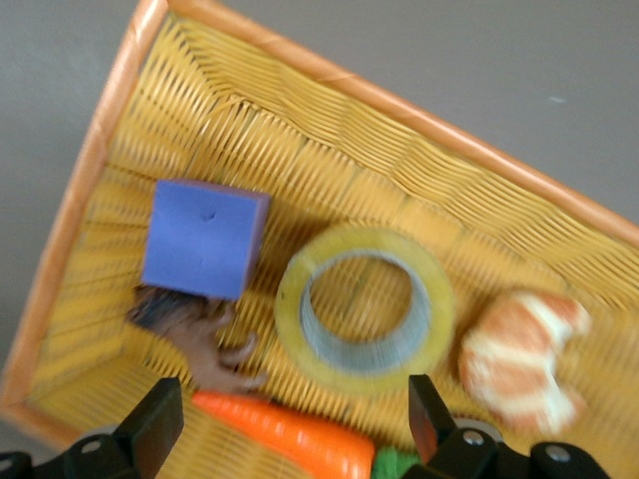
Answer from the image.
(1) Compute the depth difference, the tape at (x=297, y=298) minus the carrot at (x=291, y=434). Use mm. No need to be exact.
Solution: -39 millimeters
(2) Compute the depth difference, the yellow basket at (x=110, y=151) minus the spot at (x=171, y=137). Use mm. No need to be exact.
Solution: -34 millimeters
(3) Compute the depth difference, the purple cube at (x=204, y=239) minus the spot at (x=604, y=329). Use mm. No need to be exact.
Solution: -47 millimeters
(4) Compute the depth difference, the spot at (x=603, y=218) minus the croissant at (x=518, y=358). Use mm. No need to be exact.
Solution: -35 millimeters
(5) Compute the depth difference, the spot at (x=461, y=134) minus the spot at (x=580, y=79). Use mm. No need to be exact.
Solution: -58 millimeters
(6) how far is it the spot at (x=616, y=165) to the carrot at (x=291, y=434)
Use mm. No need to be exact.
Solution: 301 millimeters
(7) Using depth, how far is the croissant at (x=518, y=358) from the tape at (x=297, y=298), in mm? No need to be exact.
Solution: 146 millimeters
